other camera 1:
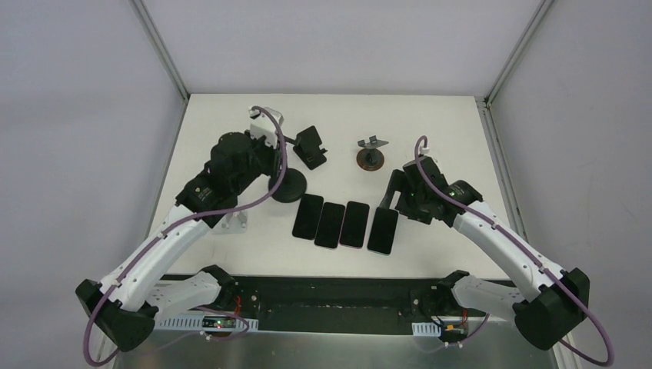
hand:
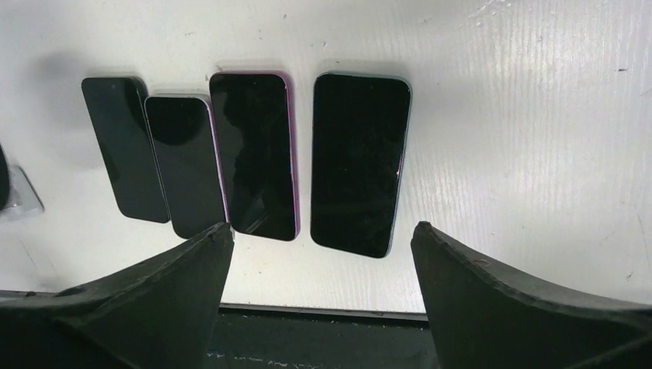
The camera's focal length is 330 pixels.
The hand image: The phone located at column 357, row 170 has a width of 7.1 centimeters.
